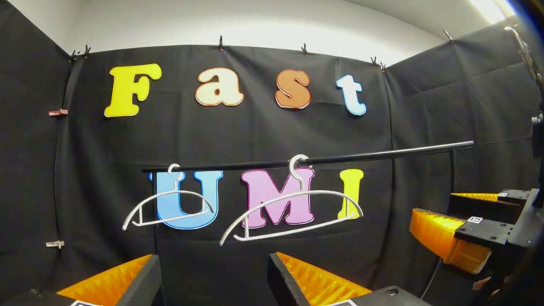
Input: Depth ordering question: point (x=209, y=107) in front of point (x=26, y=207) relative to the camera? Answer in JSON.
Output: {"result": false}
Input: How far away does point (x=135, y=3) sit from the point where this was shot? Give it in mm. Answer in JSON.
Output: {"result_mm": 1454}
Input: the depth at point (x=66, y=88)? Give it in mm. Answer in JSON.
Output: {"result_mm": 786}
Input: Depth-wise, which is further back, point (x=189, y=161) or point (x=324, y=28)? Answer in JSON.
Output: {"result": "point (x=324, y=28)"}
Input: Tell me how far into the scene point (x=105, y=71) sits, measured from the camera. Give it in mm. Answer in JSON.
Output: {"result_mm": 894}
